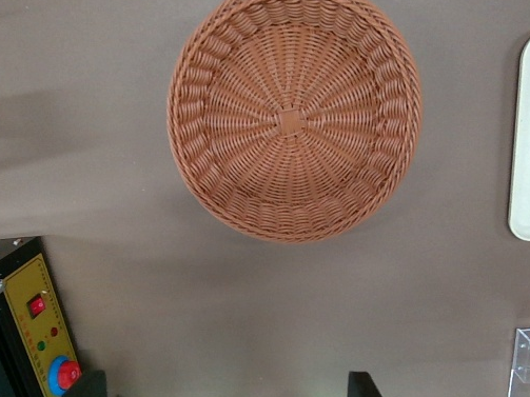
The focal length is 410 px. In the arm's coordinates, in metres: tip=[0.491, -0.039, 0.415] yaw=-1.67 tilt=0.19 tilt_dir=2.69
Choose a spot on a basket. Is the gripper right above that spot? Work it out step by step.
Basket: pixel (294, 115)
Spot straight below the gripper: (270, 182)
Error right in the picture ~ 0.031 m
Error up in the picture ~ 0.084 m
Picture right, in the arm's axes = (cos(yaw), sin(yaw)) = (cos(-1.67), sin(-1.67)) = (-0.099, -0.995)
Picture up, in the arm's axes = (-sin(yaw), cos(yaw)) = (0.995, -0.099)
Move = error right * picture right + error up * picture up = 0.031 * (-0.099, -0.995) + 0.084 * (0.995, -0.099) = (0.081, -0.039) m
Goal = tip + move = (0.491, -0.039) + (0.081, -0.039) = (0.572, -0.078) m
Length of the move = sqrt(0.081**2 + (-0.039)**2) = 0.090 m
Lined up (within 0.02 m)? 0.090 >= 0.02, so no
